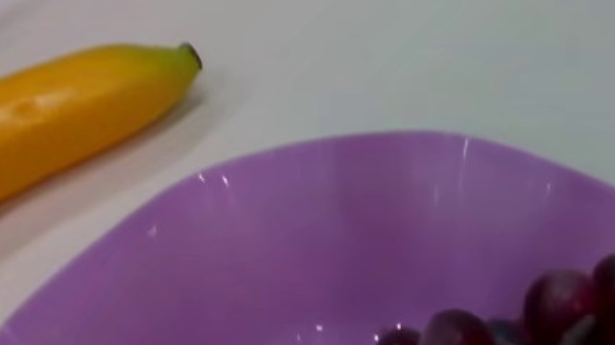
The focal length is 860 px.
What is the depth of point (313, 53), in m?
0.40
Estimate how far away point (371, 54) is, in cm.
39.6
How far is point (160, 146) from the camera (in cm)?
35.2
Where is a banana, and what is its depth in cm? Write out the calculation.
Position in the image: (49, 116)
Opposite edges: (47, 63), (94, 153)
Size in pixels = √((94 - 47)² + (153 - 63)²) = 102 px
Actual size ≈ 3.7 cm
Depth = focal length · actual size / size in pixels = 860 · 3.7 / 102 = 31.2 cm
